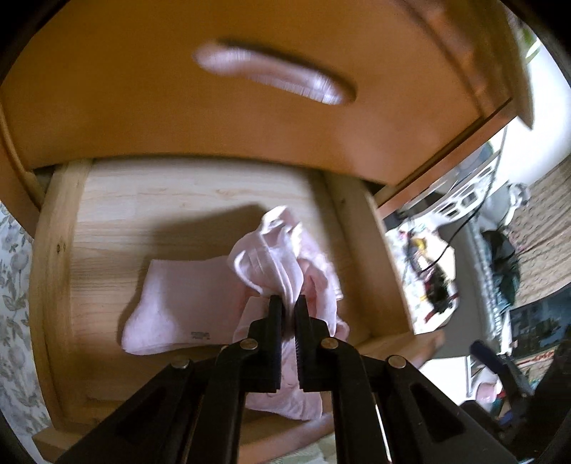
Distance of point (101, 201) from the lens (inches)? That's 7.2 inches.
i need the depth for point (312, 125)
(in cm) Maybe 14.0 centimetres.
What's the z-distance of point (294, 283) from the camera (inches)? 4.9 inches or so.
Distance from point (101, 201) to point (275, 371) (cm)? Around 25.6 centimetres, point to point.
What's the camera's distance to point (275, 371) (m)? It's roughly 0.070 metres from the lens.
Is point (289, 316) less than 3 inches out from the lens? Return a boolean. false
